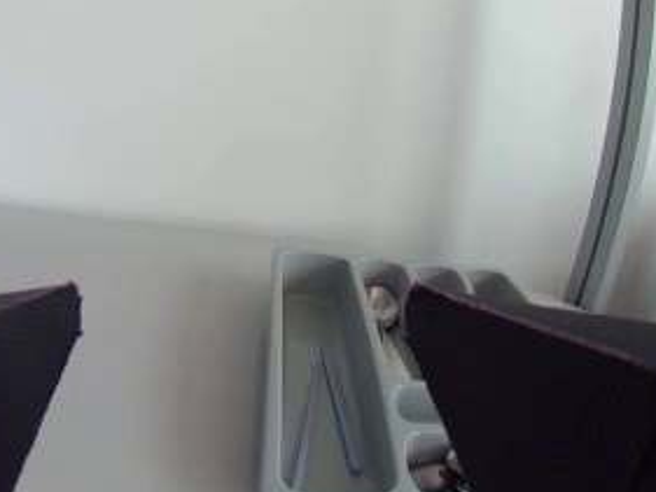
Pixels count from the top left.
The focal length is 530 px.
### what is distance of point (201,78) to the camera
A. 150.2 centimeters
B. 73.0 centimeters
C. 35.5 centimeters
B. 73.0 centimeters

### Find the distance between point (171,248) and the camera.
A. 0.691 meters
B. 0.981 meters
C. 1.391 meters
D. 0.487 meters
A. 0.691 meters

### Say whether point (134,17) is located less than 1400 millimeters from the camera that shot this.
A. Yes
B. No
A. Yes

